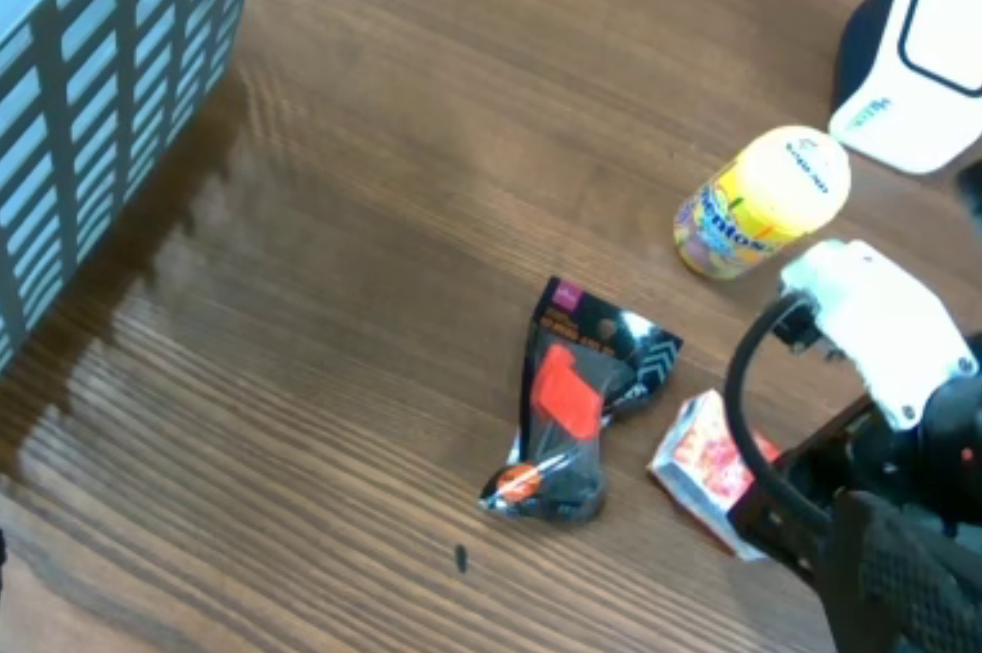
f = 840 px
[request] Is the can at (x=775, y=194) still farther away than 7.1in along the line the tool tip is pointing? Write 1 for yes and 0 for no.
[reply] 1
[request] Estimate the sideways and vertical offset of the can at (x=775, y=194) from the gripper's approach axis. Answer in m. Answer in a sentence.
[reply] It's 0.193m to the right and 0.096m down in the gripper's frame.
